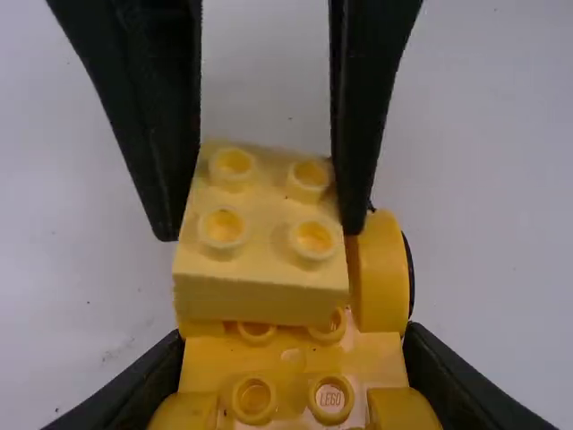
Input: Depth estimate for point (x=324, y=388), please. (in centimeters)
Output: 7
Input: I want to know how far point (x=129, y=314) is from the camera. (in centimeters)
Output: 11
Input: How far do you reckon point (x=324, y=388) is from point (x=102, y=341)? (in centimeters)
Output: 7
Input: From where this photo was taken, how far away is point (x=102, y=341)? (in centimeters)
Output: 10
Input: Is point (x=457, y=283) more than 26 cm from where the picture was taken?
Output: No.
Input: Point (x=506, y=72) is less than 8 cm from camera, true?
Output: No.
